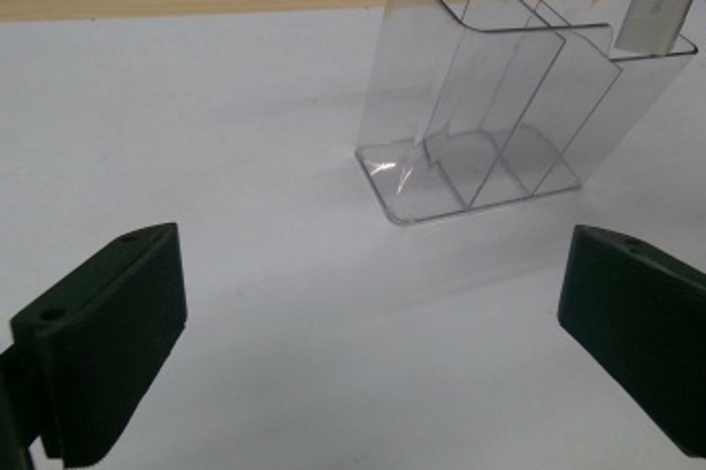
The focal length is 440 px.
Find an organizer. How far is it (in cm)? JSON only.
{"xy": [508, 96], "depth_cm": 17.0}
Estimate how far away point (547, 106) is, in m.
0.18
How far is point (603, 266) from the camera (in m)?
0.09
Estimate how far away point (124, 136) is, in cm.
23.2
